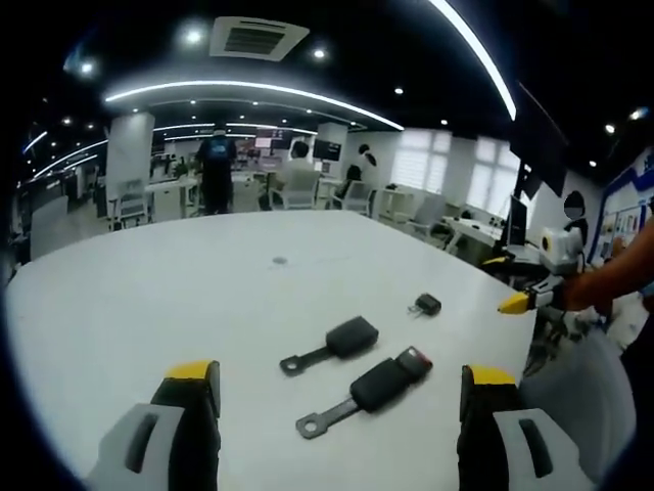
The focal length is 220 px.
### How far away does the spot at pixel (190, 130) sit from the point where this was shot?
394.1 centimeters, roughly.

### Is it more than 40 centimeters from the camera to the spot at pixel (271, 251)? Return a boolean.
True

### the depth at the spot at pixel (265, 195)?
318.6 centimeters.

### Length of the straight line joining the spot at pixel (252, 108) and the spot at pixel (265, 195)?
Looks like 358.8 centimeters.

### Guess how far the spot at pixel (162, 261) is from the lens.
Approximately 47.5 centimeters.

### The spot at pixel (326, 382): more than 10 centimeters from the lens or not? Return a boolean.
True

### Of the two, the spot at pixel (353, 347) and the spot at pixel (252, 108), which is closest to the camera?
Pretty sure it's the spot at pixel (353, 347).

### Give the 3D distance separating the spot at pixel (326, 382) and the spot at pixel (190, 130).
approx 650.2 centimeters

